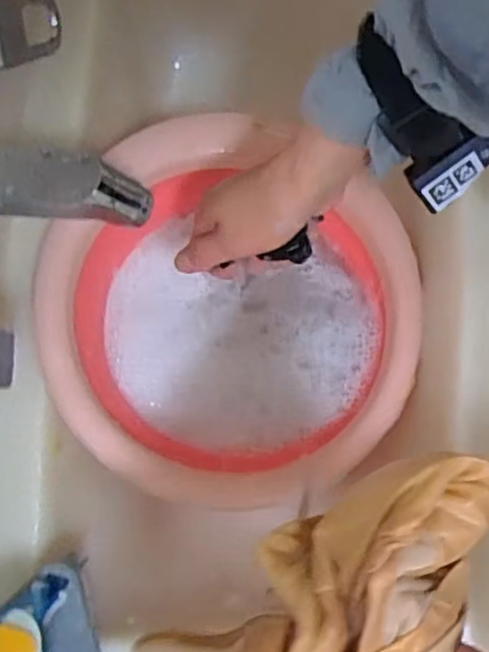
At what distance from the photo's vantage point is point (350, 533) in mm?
251

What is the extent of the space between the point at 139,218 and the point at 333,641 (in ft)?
0.891

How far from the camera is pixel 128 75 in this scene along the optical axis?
60.1 centimetres

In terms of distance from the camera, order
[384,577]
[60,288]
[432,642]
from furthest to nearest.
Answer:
1. [60,288]
2. [432,642]
3. [384,577]

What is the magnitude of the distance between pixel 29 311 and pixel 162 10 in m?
0.287

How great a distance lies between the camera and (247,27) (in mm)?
586

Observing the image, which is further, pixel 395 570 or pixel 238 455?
pixel 238 455

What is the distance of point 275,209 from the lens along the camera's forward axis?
39.6 centimetres

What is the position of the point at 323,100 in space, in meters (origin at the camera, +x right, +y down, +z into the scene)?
(0.044, -0.122, 0.361)

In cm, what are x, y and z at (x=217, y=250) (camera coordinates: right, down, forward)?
(-1.6, -4.8, 43.8)

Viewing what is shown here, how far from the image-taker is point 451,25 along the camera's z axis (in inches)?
12.00

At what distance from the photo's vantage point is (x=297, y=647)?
0.791ft

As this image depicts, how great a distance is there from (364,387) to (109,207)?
0.799 ft

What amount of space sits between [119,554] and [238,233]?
247 mm

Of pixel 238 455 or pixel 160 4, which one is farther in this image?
pixel 160 4

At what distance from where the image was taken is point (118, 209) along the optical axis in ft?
1.340

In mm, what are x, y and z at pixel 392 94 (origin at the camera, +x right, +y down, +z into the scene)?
(76, -119, 338)

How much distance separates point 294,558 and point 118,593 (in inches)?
9.86

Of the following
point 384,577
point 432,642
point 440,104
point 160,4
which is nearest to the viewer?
point 384,577

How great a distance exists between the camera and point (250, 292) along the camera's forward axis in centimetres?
55.4

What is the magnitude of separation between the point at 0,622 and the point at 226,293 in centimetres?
28.0

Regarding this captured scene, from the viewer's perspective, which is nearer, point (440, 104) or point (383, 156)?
point (440, 104)

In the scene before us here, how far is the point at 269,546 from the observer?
0.270 m
